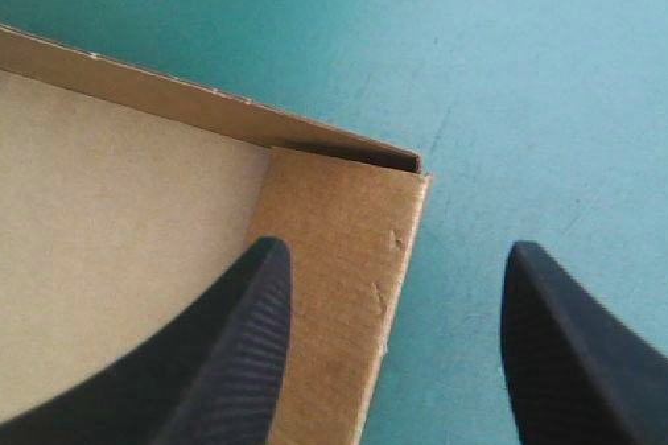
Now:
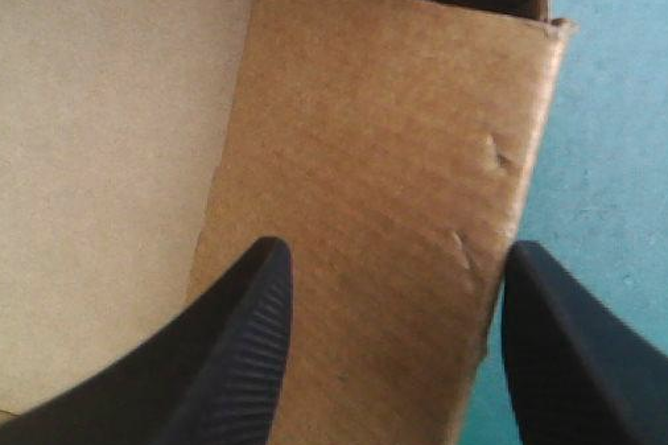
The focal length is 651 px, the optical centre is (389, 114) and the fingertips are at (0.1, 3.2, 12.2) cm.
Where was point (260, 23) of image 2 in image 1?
[272, 178]
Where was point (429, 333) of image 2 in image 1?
[357, 342]
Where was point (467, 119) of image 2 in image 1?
[382, 222]
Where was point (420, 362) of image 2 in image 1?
[351, 359]
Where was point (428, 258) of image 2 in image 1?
[359, 300]
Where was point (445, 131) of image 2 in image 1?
[371, 230]
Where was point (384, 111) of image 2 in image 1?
[341, 223]
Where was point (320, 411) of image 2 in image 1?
[291, 407]
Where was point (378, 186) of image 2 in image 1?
[334, 265]
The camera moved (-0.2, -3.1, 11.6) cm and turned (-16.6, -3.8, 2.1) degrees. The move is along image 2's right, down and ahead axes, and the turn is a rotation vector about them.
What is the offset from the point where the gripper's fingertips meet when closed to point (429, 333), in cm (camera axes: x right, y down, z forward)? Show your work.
Match in image 1: (357, 342)
Lens distortion: small
Corrected for the turn = (357, 342) rotated by (16.6, 3.8, -2.1) degrees = (406, 145)
Disparity in y = 145 − 333 = -188 px
Pixels from centre = 145 − 114 = 31 px
Depth = (focal length × move down − pixels from centre × move ahead) / disparity = (651 × (-3.1) − 31 × 11.6) / (-188) = (-2018.1 − 359.6) / (-188) = -2377.7 / (-188) = 12.6 cm
Right of the camera = (x − centre x) × depth / focal length = (429 − 389) × 12.6 / 651 = 0.8 cm
Down from the camera = (y − centre y) × depth / focal length = (333 − 114) × 12.6 / 651 = 4.2 cm
Offset = (right, down, depth) − fingertips = (0.8, 4.2, 12.6) − (0.1, 3.2, 12.2) = (0.7, 1.0, 0.4) cm
Between the fingers? maybe
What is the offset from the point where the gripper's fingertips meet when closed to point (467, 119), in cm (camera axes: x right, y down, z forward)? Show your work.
Match in image 1: (382, 222)
Lens distortion: small
Corrected for the turn = (382, 222) rotated by (16.6, 3.8, -2.1) degrees = (426, 31)
Disparity in y = 31 − 119 = -88 px
Pixels from centre = 31 − 114 = -83 px
Depth = (focal length × move down − pixels from centre × move ahead) / disparity = (651 × (-3.1) − (-83) × 11.6) / (-88) = (-2018.1 − (-962.8)) / (-88) = -1055.3 / (-88) = 12.0 cm
Right of the camera = (x − centre x) × depth / focal length = (467 − 389) × 12.0 / 651 = 1.4 cm
Down from the camera = (y − centre y) × depth / focal length = (119 − 114) × 12.0 / 651 = 0.1 cm
Offset = (right, down, depth) − fingertips = (1.4, 0.1, 12.0) − (0.1, 3.2, 12.2) = (1.3, -3.1, -0.2) cm
Between the fingers? no
